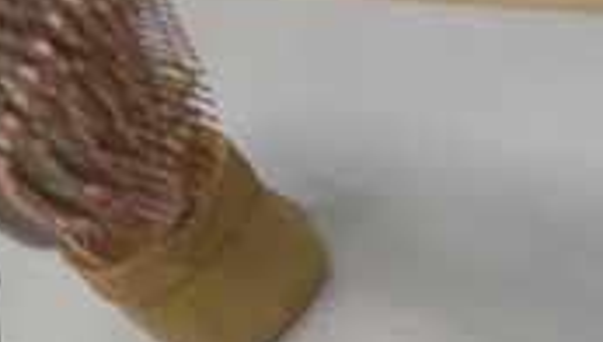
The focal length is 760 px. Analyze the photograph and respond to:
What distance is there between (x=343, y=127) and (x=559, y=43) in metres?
0.108

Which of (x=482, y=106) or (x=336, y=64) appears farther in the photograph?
(x=336, y=64)

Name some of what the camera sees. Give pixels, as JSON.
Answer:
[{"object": "bristles", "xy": [120, 137]}]

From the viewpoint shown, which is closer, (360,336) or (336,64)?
(360,336)

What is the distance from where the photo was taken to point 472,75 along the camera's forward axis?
0.365 m

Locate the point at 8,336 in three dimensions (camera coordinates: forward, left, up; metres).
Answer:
(0.389, 0.153, -0.087)

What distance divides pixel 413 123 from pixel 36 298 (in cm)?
21.7

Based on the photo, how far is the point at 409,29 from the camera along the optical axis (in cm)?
41.1

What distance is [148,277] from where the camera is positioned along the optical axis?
26.3 cm

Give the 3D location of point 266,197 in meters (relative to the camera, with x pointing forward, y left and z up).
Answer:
(0.291, 0.014, -0.010)

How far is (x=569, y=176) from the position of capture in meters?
0.300

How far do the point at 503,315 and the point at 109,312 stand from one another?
0.632 feet

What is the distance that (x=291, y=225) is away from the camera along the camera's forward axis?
0.984ft

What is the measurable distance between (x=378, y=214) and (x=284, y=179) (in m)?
0.061

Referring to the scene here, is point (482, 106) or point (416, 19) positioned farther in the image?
point (416, 19)

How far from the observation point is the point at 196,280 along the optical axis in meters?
0.271

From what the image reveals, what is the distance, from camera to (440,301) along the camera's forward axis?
0.287 meters

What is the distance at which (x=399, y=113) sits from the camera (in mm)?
370
